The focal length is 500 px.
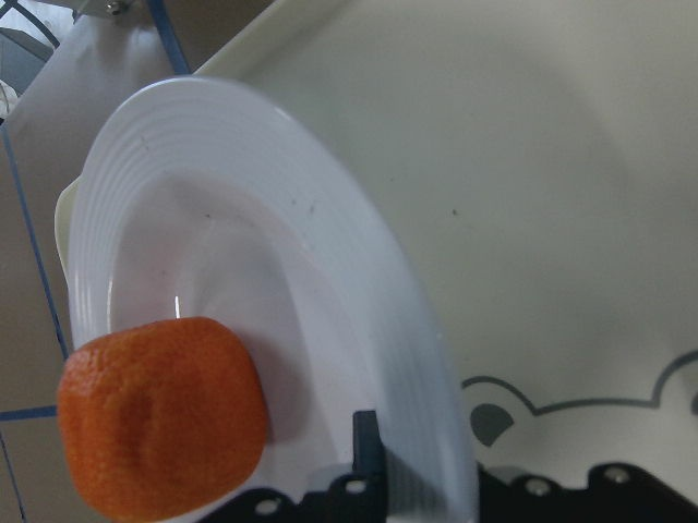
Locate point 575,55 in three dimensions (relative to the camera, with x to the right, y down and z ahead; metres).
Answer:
(0.061, -0.056, 0.139)

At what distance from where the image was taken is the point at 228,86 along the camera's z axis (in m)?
0.146

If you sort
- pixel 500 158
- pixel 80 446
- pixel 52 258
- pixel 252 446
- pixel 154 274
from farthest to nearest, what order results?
pixel 52 258 → pixel 154 274 → pixel 252 446 → pixel 80 446 → pixel 500 158

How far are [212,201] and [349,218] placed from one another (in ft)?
0.300

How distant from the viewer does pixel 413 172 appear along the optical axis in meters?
0.177

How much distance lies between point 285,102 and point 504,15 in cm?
9.5

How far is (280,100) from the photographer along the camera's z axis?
0.211 meters

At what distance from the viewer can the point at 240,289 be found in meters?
0.219

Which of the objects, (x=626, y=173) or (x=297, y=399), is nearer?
(x=626, y=173)

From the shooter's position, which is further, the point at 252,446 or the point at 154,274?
the point at 154,274

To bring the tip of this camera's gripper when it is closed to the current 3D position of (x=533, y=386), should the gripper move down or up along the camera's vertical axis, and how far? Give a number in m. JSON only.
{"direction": "up", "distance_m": 0.018}

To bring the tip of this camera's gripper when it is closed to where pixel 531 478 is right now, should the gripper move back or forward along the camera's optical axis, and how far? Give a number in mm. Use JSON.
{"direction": "back", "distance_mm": 46}

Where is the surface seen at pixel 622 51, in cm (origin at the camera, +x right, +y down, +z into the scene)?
(7.0, -5.4, 13.2)

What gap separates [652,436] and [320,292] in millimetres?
114

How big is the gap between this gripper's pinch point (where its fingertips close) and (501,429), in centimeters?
4.1

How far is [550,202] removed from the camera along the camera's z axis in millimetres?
150

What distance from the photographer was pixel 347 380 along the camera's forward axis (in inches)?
7.49

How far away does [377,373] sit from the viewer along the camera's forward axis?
12.2 cm

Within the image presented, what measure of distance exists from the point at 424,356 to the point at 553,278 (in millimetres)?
63

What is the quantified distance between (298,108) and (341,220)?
99mm

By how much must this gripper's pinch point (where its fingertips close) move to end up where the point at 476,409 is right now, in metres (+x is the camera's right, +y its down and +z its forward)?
(0.032, -0.007, 0.018)

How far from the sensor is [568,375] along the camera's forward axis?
0.156 m

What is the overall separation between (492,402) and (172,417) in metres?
0.116

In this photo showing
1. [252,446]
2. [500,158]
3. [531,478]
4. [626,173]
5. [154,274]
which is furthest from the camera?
[154,274]

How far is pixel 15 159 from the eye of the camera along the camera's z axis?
40.0cm

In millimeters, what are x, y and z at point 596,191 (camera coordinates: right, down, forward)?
(68, -19, 142)

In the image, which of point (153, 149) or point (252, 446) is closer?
point (153, 149)
